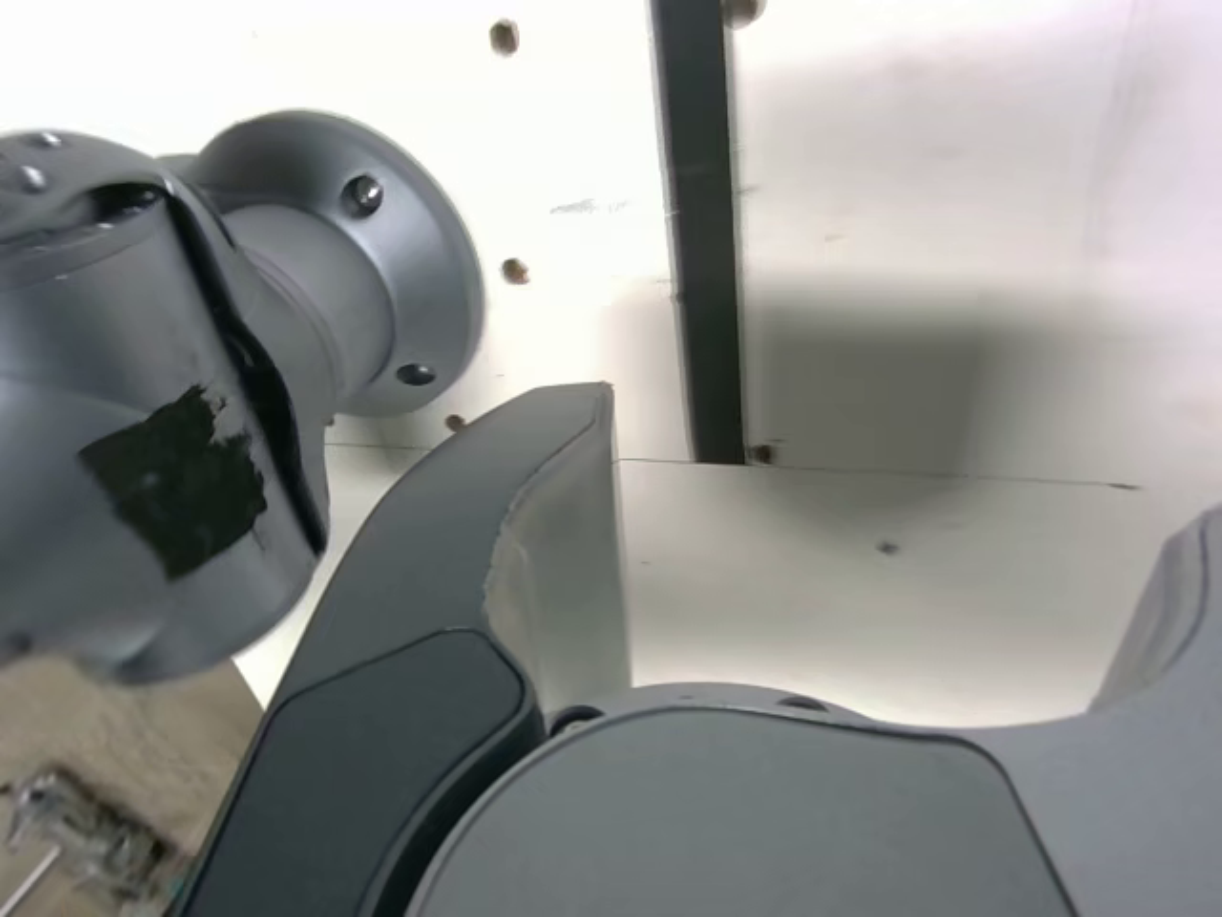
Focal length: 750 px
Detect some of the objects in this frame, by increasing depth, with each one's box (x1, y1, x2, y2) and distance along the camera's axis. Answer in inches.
- metal mechanical part: [0, 113, 483, 682]; 6.3 in
- black strip: [170, 180, 328, 554]; 7.3 in
- black strip: [651, 0, 745, 464]; 7.7 in
- metal mechanical part: [6, 766, 189, 913]; 110.5 in

